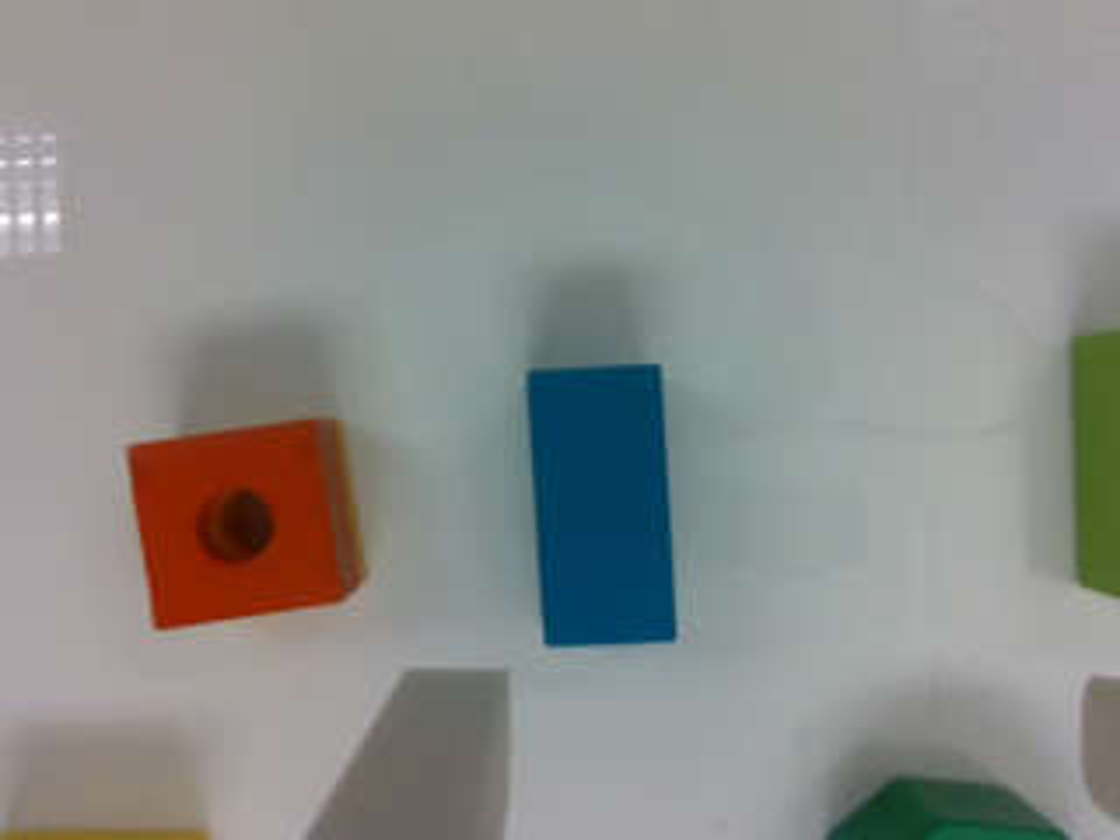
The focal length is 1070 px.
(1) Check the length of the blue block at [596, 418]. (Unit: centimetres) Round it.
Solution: 6cm
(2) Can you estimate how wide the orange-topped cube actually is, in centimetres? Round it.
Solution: 4cm
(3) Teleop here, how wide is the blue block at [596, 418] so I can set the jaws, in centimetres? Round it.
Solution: 3cm
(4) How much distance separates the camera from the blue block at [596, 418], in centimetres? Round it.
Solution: 23cm
